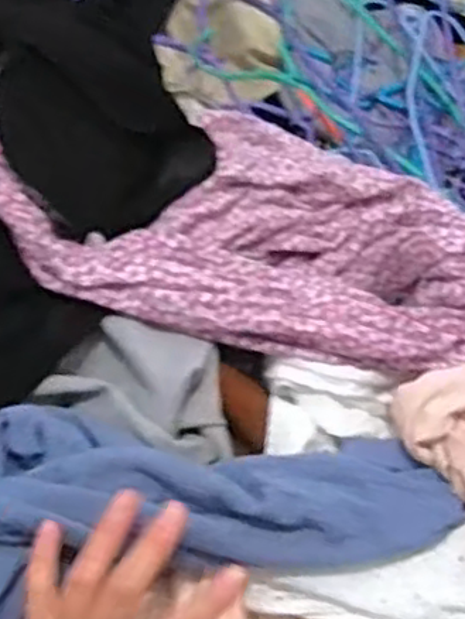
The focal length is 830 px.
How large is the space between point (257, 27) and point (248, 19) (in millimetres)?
11

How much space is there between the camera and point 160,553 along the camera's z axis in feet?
1.443

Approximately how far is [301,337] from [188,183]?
5.55 inches

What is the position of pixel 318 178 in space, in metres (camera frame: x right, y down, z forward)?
(0.063, -0.093, 0.605)

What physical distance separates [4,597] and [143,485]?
0.342 ft

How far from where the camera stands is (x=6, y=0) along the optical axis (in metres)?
0.648

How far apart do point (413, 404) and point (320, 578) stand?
0.121m

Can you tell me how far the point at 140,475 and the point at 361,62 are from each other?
51.2cm

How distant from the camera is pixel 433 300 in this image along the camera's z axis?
0.548 m

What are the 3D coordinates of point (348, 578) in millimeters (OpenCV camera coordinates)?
(71, 165, 497)

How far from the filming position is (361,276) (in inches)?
23.65

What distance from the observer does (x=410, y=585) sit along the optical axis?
1.595 feet

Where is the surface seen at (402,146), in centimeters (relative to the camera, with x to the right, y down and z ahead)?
(16.1, -15.4, 78.5)

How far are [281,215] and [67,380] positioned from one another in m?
0.183

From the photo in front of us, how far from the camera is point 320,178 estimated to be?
0.606m

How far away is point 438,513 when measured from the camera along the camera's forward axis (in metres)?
0.487

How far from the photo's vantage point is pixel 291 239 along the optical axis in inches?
23.41

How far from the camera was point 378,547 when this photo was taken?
1.582 ft
